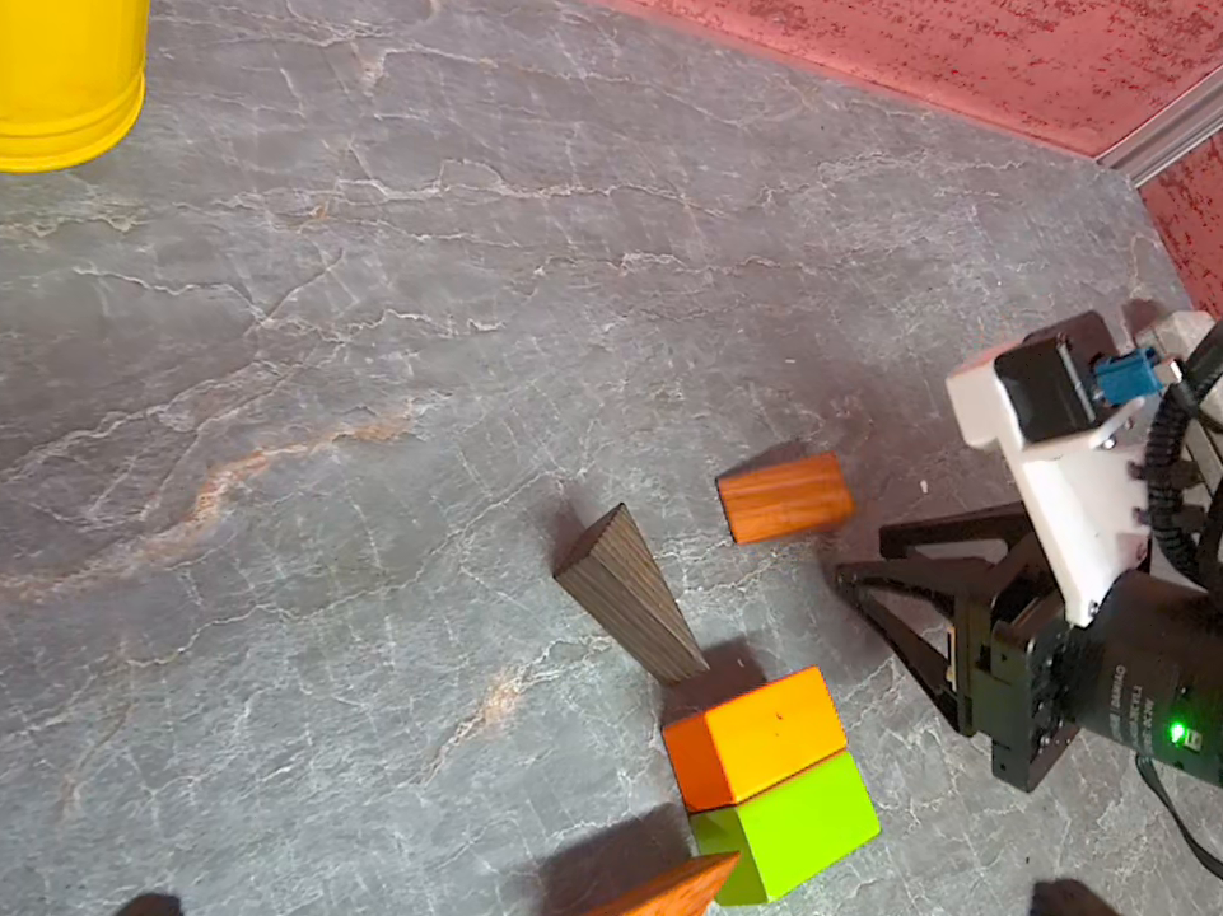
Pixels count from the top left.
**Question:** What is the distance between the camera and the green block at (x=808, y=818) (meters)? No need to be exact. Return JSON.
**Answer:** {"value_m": 0.30}

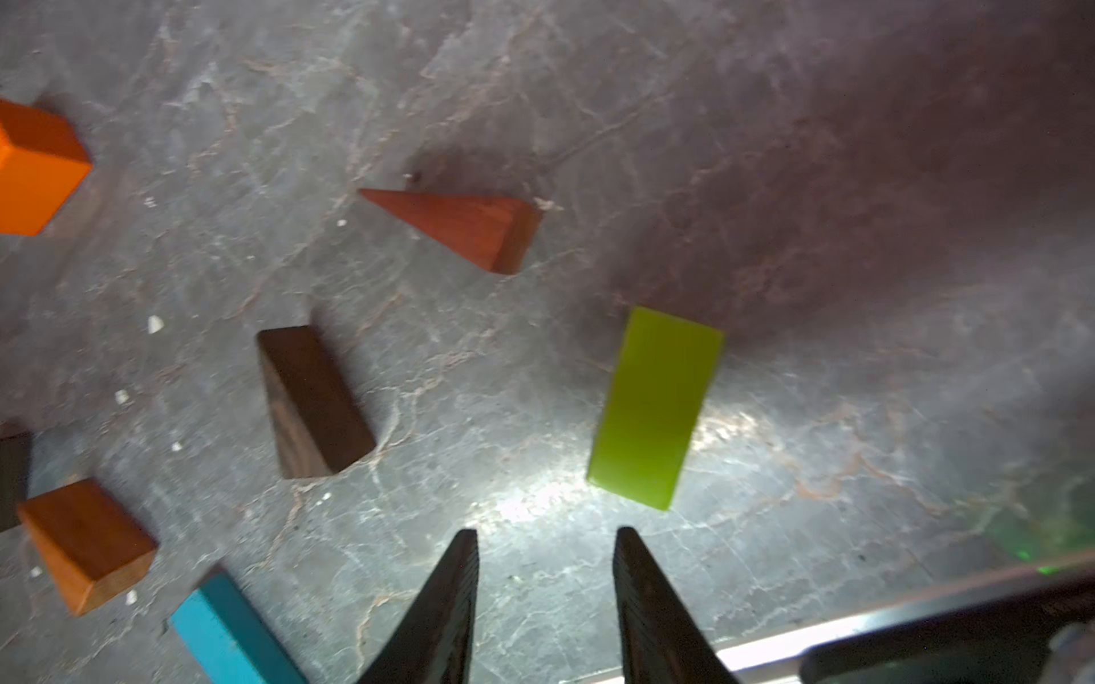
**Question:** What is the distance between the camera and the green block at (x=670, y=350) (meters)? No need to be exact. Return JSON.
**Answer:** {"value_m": 0.13}

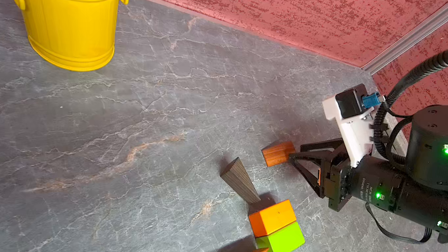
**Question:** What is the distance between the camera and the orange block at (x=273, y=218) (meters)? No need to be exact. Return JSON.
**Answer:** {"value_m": 0.30}

